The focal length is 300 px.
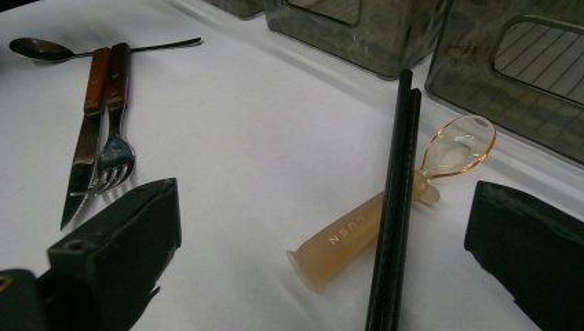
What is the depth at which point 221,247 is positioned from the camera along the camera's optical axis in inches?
5.80

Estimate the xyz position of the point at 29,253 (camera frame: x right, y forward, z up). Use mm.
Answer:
(-138, 157, -46)

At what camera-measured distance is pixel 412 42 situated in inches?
8.04

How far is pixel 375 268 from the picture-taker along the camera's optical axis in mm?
124

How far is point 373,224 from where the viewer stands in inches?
5.30

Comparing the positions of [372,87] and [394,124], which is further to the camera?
[372,87]

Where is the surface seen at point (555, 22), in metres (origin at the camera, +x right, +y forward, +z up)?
(0.116, 0.132, 0.063)

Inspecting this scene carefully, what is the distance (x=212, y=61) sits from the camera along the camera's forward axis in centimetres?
26.5

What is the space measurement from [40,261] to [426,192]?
0.198 meters

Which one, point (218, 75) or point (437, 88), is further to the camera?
point (218, 75)

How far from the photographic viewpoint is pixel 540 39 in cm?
18.8

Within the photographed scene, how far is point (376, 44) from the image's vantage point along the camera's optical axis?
0.208 metres

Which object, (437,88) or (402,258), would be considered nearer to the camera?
(402,258)

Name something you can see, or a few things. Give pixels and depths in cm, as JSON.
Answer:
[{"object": "small amber plastic spoon", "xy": [353, 235], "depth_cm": 13.0}]

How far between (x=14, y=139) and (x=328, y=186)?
0.237 m

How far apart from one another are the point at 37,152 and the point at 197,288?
17.0 cm

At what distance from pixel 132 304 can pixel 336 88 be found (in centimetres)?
18.8

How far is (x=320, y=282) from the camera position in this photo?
123mm
